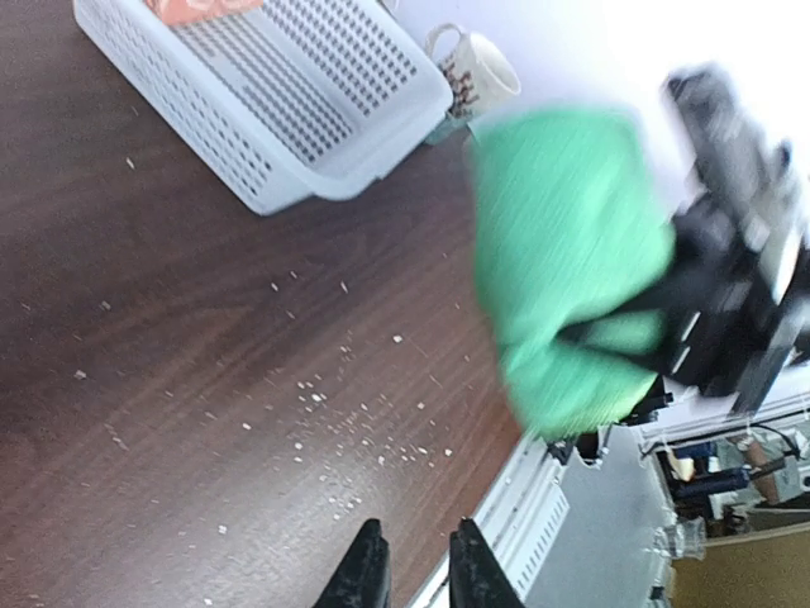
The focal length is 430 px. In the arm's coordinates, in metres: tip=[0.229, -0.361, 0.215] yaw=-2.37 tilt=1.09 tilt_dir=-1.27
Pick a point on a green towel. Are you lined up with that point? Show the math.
Green towel: at (575, 234)
Going straight down, the gripper lands at: (210, 512)
Gap right in the picture ≈ 0.054 m
Gap up in the picture ≈ 0.103 m
Picture right, in the arm's axes = (cos(yaw), sin(yaw)) = (cos(-2.37), sin(-2.37)) = (-0.717, -0.697)
Picture up, in the arm's axes = (-sin(yaw), cos(yaw)) = (0.697, -0.717)
Move = gap right × picture right + gap up × picture up = 0.054 × (-0.717, -0.697) + 0.103 × (0.697, -0.717) = (0.033, -0.111) m
New position = tip + move = (0.229, -0.361) + (0.033, -0.111) = (0.262, -0.472) m
Length of the move = √(0.033² + (-0.111)²) = 0.116 m
Lined up (within 0.02 m)? 0.116 ≥ 0.02, so no
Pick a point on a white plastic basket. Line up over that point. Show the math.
White plastic basket: at (301, 98)
Going straight down, the gripper lands at: (210, 512)
Gap right in the picture ≈ -0.006 m, after correcting for the viewing angle (in raw pixels, the point is right of the landing spot)
Gap up in the picture ≈ 0.390 m
Picture right, in the arm's axes = (cos(yaw), sin(yaw)) = (cos(-2.37), sin(-2.37)) = (-0.717, -0.697)
Picture up, in the arm's axes = (-sin(yaw), cos(yaw)) = (0.697, -0.717)
Move = gap right × picture right + gap up × picture up = -0.006 × (-0.717, -0.697) + 0.390 × (0.697, -0.717) = (0.276, -0.275) m
New position = tip + move = (0.229, -0.361) + (0.276, -0.275) = (0.505, -0.636) m
Length of the move = √(0.276² + (-0.275)²) = 0.390 m
Lined up before the move (within 0.02 m)? 0.390 ≥ 0.02, so no
